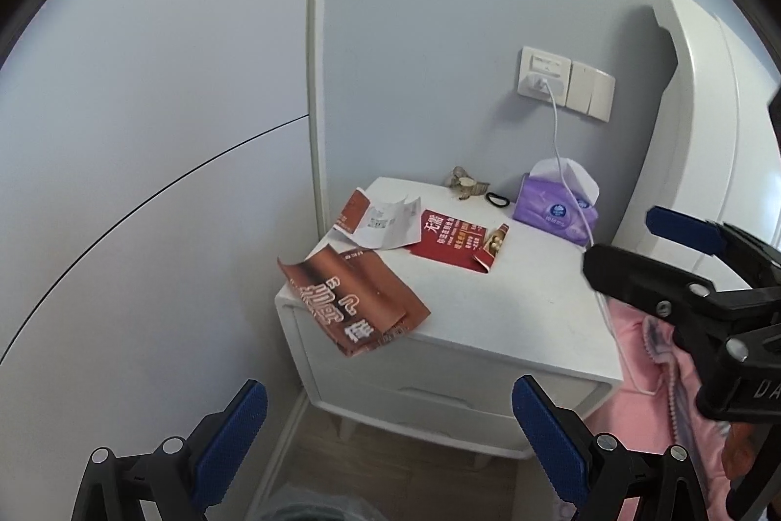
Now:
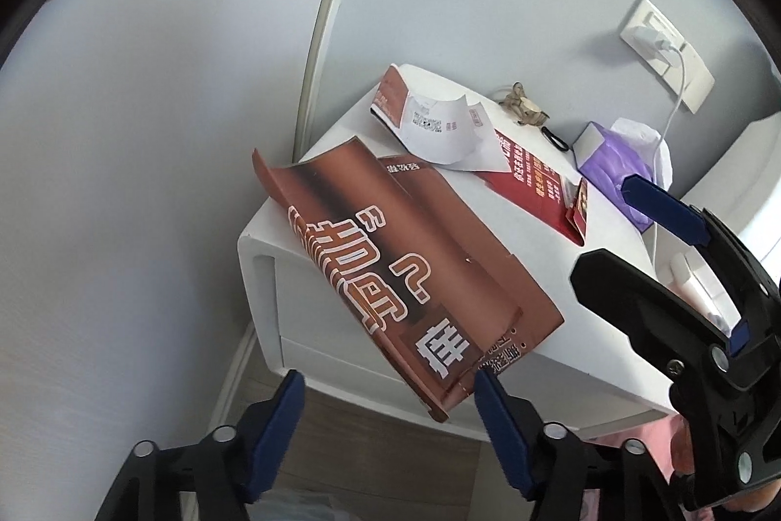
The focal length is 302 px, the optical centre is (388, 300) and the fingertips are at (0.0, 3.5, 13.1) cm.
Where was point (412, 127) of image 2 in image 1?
[365, 230]
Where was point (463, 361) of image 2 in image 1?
[369, 337]
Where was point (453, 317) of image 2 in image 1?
[367, 318]
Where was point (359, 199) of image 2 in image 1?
[329, 274]
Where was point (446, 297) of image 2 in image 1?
[365, 310]
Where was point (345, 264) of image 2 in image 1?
[317, 302]
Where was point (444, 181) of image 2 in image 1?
[378, 257]
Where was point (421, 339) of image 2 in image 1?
[347, 328]
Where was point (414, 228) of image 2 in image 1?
[354, 283]
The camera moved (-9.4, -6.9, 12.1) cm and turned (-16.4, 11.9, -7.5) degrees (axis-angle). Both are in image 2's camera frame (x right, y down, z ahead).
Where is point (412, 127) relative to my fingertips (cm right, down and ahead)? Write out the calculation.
In image 1: (365, 230)
Lens distortion: noticeable, but triangulation still works here
Without the rotation = (365, 230) rotated by (16.4, -11.9, 7.5) degrees = (310, 117)
Shift in x = 310 - 412 = -102 px
Pixels from centre = 310 - 388 = -78 px
Depth = (focal length * move right - pixels from centre * move ahead) / shift = (302 * (-9.4) - (-78) * 12.1) / (-102) = (-2838.8 - (-943.8)) / (-102) = -1895 / (-102) = 18.6 cm
Right of the camera ~ 1.7 cm
Down from the camera ~ -12.0 cm
Offset = (right, down, depth) - fingertips = (1.7, -12.0, 18.6) - (0.0, 3.5, 13.1) = (1.7, -15.5, 5.5) cm
Between the fingers? no
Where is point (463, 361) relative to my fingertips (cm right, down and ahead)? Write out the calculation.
In image 1: (369, 337)
Lens distortion: small
Without the rotation = (369, 337) rotated by (16.4, -11.9, 7.5) degrees = (304, 242)
Shift in x = 304 - 463 = -159 px
Pixels from centre = 304 - 388 = -84 px
Depth = (focal length * move right - pixels from centre * move ahead) / shift = (302 * (-9.4) - (-84) * 12.1) / (-159) = (-2838.8 - (-1016.4)) / (-159) = -1822.4 / (-159) = 11.5 cm
Right of the camera = (x - centre x) * depth / focal length = (463 - 388) * 11.5 / 302 = 2.9 cm
Down from the camera = (y - centre y) * depth / focal length = (361 - 300) * 11.5 / 302 = 2.3 cm
Offset = (right, down, depth) - fingertips = (2.9, 2.3, 11.5) - (0.0, 3.5, 13.1) = (2.9, -1.2, -1.6) cm
Between the fingers? maybe
